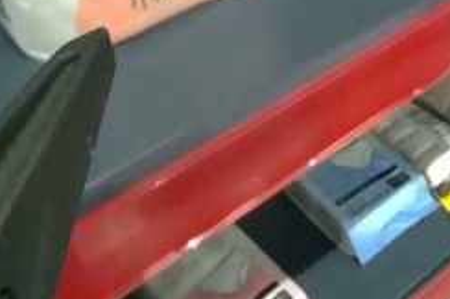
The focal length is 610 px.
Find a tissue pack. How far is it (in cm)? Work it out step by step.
Location: (366, 198)
Opposite edges: (322, 230), (405, 163)
Size in pixels = √((405 − 322)² + (230 − 163)²) = 107 px
Actual size ≈ 12.8 cm
Distance from the camera = focal length × actual size ÷ size in pixels = 610 × 12.8 ÷ 107 = 73.0 cm
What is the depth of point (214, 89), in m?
0.292
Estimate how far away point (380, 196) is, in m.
0.703
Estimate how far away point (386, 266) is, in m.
0.688
